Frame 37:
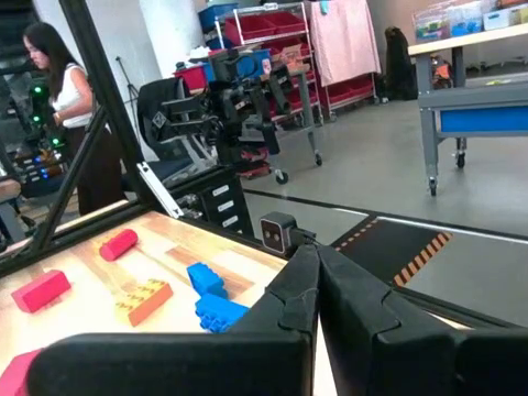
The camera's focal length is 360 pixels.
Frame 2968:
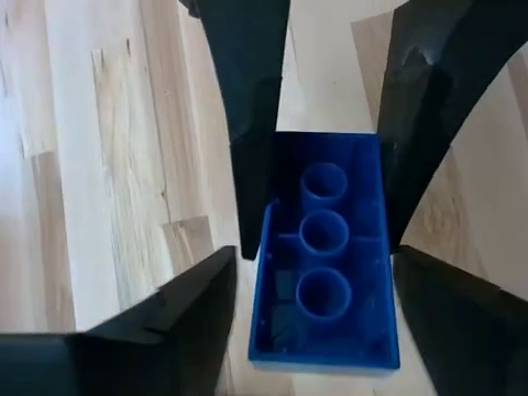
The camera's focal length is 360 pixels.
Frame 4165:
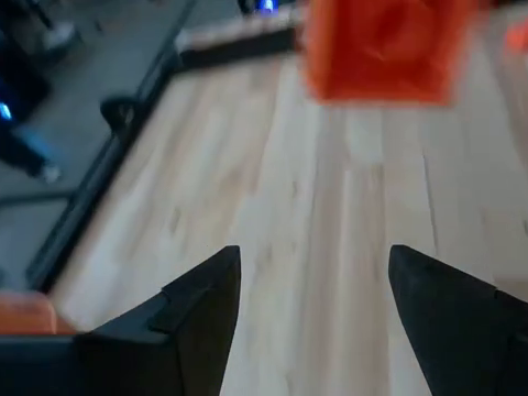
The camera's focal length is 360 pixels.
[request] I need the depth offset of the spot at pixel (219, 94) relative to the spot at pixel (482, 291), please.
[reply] 0.55 m
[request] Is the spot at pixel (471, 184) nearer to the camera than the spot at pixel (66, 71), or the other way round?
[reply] The spot at pixel (471, 184)
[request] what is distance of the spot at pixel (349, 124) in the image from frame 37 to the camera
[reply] 3.43 m
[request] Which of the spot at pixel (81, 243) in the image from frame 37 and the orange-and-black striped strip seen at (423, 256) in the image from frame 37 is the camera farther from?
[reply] The orange-and-black striped strip seen at (423, 256) in the image from frame 37
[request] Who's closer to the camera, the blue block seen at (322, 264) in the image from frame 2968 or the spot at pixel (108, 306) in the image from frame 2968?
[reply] The blue block seen at (322, 264) in the image from frame 2968
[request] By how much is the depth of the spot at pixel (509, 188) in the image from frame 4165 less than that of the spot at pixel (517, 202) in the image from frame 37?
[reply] 1.31 m
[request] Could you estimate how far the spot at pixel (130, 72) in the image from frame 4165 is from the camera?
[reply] 3.07 m
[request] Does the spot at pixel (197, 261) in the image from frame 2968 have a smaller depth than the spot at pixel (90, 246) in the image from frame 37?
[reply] Yes
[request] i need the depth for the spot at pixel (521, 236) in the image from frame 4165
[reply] 0.30 m
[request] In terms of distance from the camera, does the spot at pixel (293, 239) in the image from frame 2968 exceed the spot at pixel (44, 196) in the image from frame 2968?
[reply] No
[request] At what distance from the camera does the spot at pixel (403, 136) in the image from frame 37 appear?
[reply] 2.84 m
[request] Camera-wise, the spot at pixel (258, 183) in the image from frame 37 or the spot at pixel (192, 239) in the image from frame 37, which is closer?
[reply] The spot at pixel (192, 239) in the image from frame 37
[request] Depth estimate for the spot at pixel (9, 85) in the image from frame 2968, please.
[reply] 0.34 m
